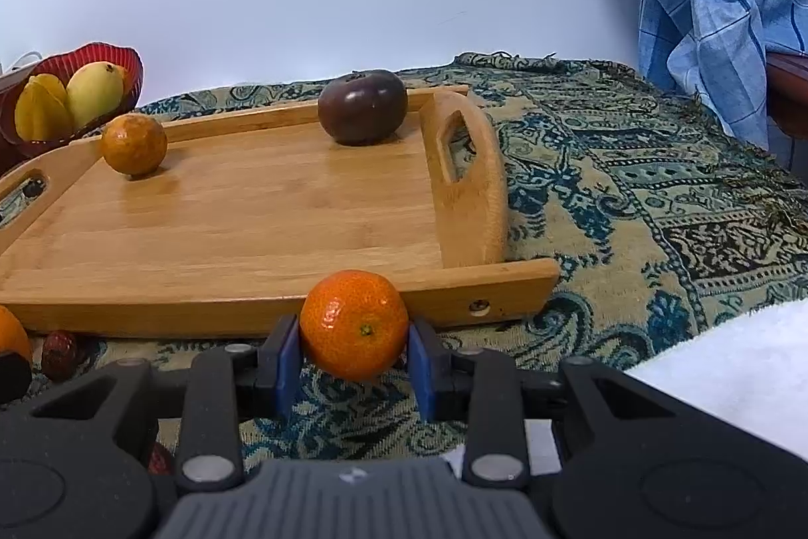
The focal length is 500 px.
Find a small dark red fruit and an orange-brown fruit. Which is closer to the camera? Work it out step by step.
Small dark red fruit: at (362, 108), depth ≈ 33.7 cm
Orange-brown fruit: at (355, 318), depth ≈ 12.8 cm
Comparison: 12.8 < 33.7
Answer: orange-brown fruit
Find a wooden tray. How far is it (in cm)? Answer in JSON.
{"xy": [255, 205], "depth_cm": 29.8}
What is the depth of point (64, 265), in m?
0.266
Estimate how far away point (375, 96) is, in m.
0.336
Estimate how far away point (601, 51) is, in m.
0.715
